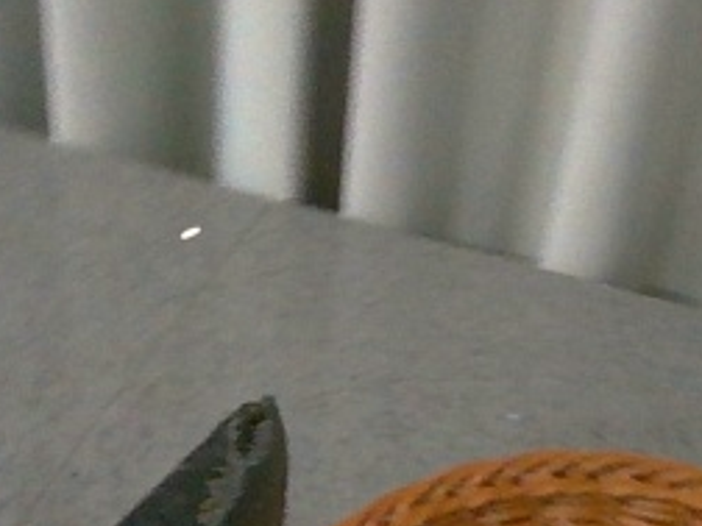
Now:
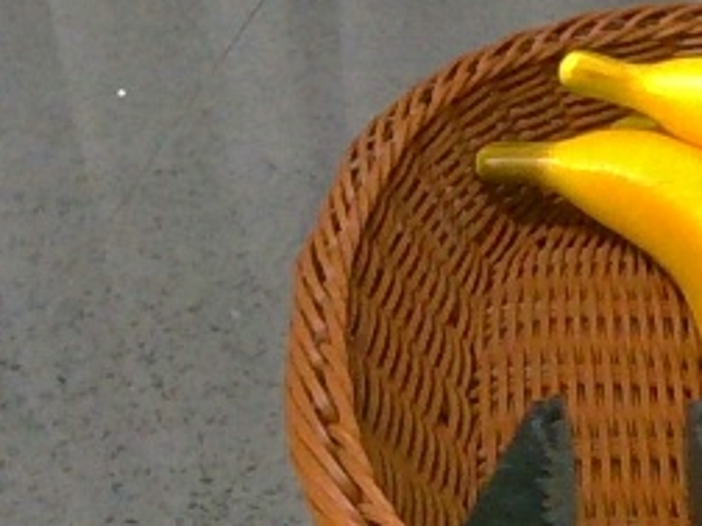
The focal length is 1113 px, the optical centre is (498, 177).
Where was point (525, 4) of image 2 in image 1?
[529, 279]
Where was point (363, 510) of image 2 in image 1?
out of view
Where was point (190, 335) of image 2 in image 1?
out of view
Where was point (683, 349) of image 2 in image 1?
out of view
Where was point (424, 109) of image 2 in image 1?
out of view
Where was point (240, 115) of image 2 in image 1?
[182, 405]
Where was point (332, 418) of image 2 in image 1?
out of view
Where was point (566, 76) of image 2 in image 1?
out of view
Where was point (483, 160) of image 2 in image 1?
out of view
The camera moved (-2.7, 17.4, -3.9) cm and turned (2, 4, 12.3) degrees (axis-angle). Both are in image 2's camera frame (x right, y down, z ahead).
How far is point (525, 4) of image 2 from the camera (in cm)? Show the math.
In image 1: (529, 279)
Lens distortion: small
Without the rotation = (529, 279) rotated by (-2, -4, -12.3) degrees = (477, 317)
Disparity in y = 317 - 4 = 313 px
Pixels from centre = 317 - 177 = 140 px
Depth = (focal length × move down - pixels from centre × move ahead) / disparity = (1113 × 17.4 - 140 × (-3.9)) / 313 = (19366.2 - (-546)) / 313 = 19912.2 / 313 = 63.6 cm
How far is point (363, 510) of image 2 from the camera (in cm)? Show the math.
In image 1: out of view, so can't triangulate
Depth ≈ 21.4 cm
